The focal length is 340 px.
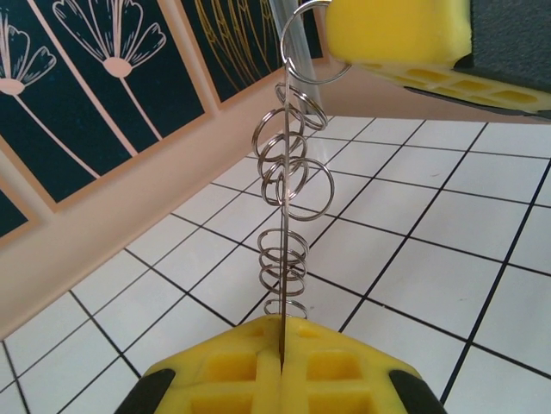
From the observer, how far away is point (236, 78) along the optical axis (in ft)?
2.307

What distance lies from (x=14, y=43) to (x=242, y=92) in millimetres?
390

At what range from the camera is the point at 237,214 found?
0.550 metres

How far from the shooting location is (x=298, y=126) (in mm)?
760

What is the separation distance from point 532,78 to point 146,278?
49.6 centimetres

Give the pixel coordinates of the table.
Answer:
(448,284)

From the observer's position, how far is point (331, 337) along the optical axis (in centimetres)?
7.7

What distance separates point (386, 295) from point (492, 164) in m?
0.261

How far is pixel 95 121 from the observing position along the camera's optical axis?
21.07 inches

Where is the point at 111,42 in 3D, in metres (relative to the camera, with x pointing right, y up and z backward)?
(-0.254, 0.259, -0.527)

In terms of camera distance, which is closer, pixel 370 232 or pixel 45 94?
pixel 370 232

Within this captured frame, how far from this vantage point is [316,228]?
46.1 cm

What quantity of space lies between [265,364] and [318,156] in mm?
577

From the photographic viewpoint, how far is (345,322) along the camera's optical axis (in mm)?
335

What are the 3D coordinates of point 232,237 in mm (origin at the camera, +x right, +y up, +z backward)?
(-62, -42, -505)

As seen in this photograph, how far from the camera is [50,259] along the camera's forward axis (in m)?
0.529

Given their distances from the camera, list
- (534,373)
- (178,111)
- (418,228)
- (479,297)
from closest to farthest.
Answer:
(534,373), (479,297), (418,228), (178,111)

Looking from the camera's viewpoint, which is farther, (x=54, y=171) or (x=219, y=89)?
(x=219, y=89)

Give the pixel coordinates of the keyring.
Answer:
(281,250)
